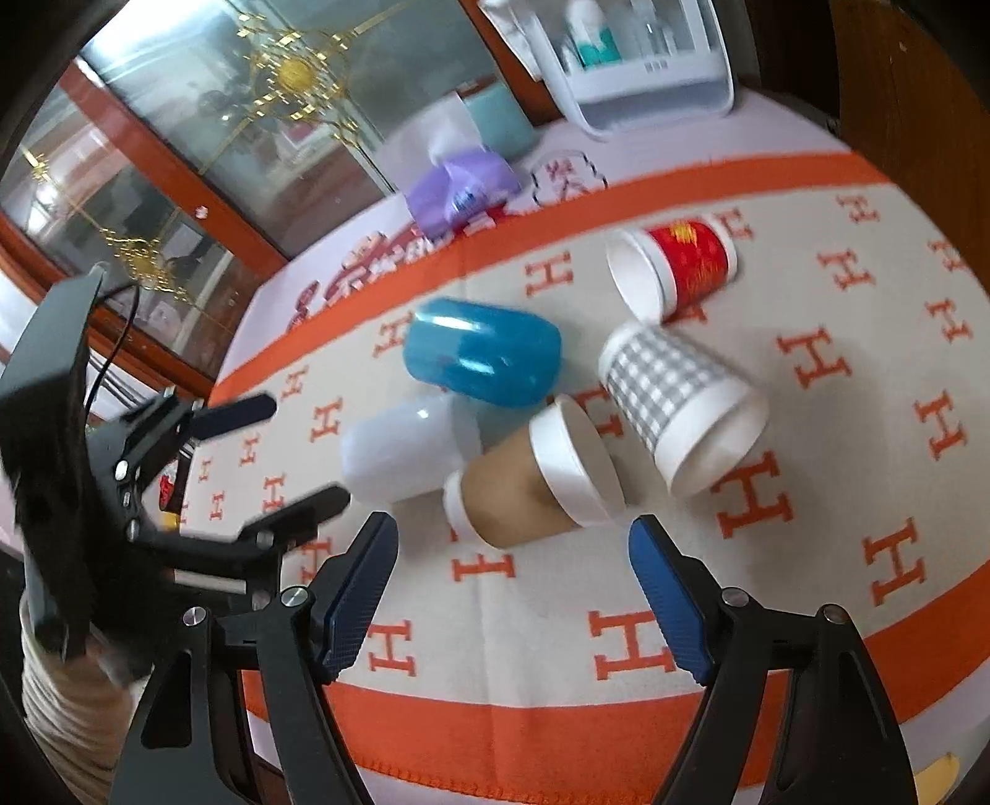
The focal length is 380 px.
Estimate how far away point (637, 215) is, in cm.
32.8
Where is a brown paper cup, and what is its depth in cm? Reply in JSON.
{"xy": [533, 480], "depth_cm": 18.5}
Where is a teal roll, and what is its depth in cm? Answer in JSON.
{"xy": [499, 121], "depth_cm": 42.2}
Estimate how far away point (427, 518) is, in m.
0.279
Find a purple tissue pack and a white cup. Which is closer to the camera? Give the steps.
Purple tissue pack: pixel (461, 189), depth ≈ 40.3 cm
White cup: pixel (409, 446), depth ≈ 24.4 cm
Comparison: 24.4 < 40.3
Closer: white cup
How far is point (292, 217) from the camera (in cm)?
65.0
